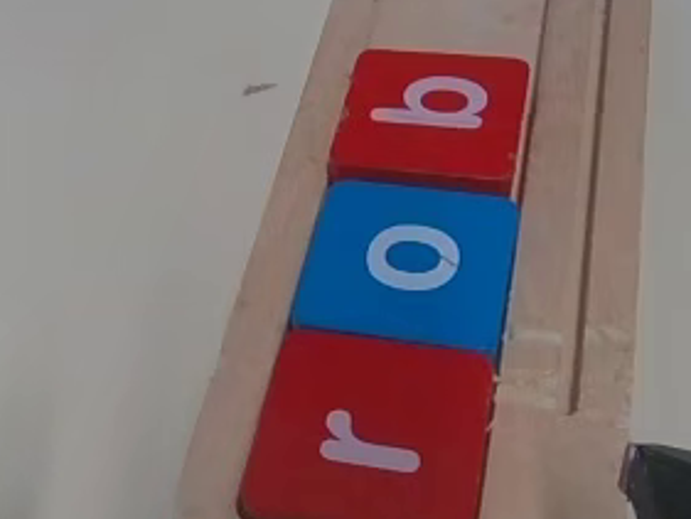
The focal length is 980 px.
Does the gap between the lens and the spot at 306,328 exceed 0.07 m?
Yes
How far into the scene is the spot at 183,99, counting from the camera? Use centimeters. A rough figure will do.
19 cm
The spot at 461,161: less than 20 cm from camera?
Yes
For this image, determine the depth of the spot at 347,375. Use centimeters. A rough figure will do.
13 cm
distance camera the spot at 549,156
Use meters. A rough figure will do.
0.17 m
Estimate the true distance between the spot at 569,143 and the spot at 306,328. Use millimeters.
58 mm
